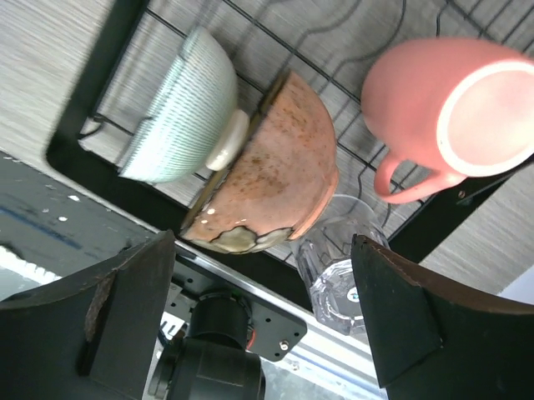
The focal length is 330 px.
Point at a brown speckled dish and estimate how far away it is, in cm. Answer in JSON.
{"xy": [262, 202], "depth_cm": 17.3}
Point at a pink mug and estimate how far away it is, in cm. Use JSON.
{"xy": [447, 102], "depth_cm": 16.1}
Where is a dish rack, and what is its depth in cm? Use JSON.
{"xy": [329, 41], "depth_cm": 25.6}
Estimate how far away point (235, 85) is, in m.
0.213
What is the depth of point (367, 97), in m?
0.235
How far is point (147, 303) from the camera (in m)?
0.115
